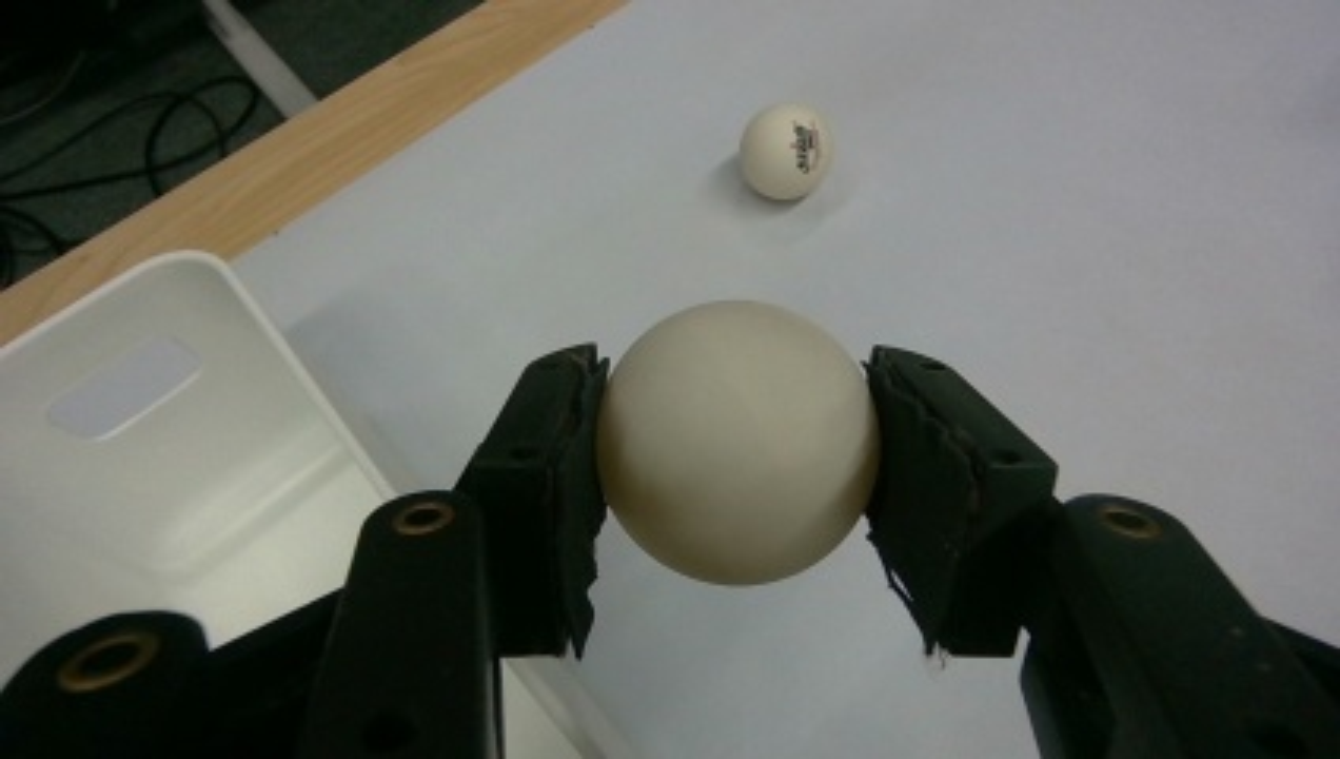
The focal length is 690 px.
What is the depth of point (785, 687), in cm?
21.8
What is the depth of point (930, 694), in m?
0.214
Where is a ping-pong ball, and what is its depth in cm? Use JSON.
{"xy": [737, 428], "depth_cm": 8.6}
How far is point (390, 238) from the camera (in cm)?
32.1
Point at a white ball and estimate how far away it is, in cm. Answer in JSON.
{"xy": [788, 137], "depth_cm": 28.1}
